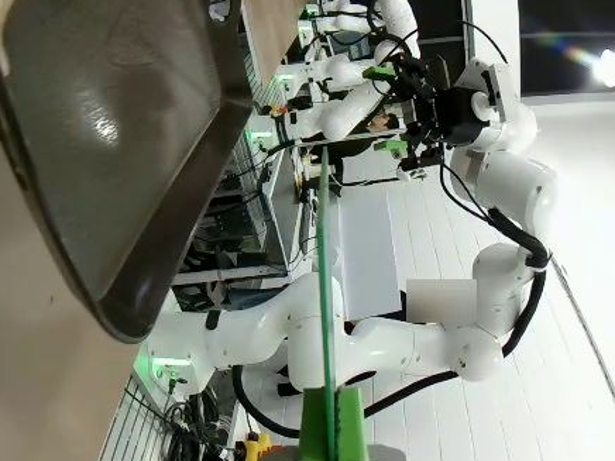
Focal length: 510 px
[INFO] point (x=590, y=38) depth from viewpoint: 5.0 m.
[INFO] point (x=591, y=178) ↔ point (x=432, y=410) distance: 2.7 m.
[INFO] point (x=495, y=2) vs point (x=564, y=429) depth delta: 2.7 m.
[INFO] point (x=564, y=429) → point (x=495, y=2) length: 4.7 m.
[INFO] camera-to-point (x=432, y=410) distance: 2.8 m.
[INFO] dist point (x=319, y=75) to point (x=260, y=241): 1.1 m.
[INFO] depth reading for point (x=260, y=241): 2.2 m.
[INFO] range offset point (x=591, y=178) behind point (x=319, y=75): 1.3 m.
